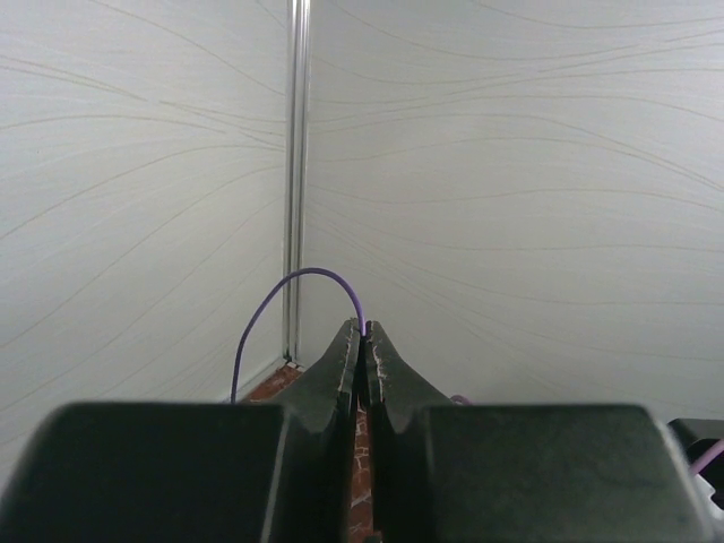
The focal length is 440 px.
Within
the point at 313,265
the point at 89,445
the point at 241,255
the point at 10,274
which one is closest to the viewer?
the point at 89,445

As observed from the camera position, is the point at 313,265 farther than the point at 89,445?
Yes

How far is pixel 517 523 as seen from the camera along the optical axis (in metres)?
0.029

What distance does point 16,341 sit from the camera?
1.730 ft

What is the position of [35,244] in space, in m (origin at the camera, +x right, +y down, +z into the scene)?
(-0.385, -0.033, 0.514)

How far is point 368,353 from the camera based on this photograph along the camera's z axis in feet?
0.368

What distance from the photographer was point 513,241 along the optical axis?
2.464 feet

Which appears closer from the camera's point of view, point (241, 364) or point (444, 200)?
point (444, 200)

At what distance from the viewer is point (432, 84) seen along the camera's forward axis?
72.6 cm

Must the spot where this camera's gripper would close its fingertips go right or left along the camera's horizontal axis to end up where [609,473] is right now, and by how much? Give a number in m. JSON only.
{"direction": "right", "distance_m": 0.023}

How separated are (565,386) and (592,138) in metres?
0.433

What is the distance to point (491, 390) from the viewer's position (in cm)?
88.1

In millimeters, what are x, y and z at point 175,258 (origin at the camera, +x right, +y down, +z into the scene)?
(-301, -23, 709)

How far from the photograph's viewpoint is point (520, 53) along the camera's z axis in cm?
64.9

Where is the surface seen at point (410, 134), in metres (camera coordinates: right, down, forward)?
(0.082, -0.243, 0.775)

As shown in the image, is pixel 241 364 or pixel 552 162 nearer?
pixel 552 162

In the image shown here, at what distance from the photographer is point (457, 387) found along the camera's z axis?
91.9 centimetres

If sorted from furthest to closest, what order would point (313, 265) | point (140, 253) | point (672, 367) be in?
1. point (313, 265)
2. point (672, 367)
3. point (140, 253)

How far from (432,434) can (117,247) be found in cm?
67.4

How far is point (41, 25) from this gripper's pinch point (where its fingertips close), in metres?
0.526

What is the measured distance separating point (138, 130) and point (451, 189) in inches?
19.44

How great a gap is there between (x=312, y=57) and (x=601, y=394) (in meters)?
0.800

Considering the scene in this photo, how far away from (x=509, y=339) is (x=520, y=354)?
35 millimetres

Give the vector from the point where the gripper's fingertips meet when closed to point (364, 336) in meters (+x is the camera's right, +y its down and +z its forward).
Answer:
(0.007, 0.000, -0.023)

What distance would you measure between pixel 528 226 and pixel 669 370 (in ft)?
1.046

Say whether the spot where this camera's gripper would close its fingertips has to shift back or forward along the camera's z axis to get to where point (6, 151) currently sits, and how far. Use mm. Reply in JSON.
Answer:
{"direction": "forward", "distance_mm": 311}

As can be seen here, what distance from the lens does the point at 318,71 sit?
0.820m
